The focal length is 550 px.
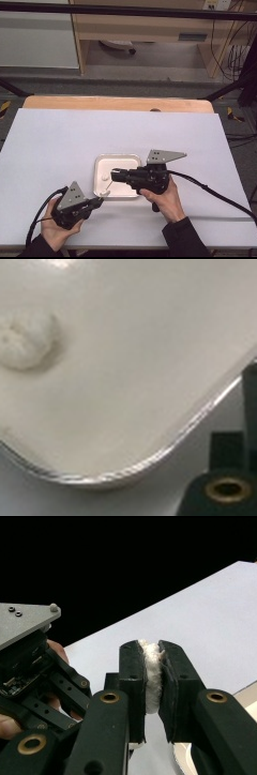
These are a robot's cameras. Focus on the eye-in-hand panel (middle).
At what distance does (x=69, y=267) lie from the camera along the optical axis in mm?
225

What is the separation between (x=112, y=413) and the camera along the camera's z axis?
180 millimetres

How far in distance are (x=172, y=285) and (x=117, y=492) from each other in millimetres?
88

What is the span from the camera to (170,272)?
0.715 ft

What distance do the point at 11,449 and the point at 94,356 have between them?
0.051 metres

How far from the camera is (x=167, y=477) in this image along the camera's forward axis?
16.6 centimetres

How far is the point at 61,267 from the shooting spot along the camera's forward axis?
0.226m

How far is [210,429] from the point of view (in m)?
0.176

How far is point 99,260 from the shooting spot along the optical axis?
0.227 m

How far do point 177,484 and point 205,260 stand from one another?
100 mm

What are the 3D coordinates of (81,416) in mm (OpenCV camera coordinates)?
(-14, 9, 180)

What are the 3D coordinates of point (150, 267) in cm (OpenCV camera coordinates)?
(0.9, -4.8, 22.1)

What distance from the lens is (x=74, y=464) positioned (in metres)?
0.170

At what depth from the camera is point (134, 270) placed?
22.1 centimetres

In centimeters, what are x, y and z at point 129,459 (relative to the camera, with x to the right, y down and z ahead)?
(0.1, 2.2, 16.9)

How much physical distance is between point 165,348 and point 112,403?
29 mm
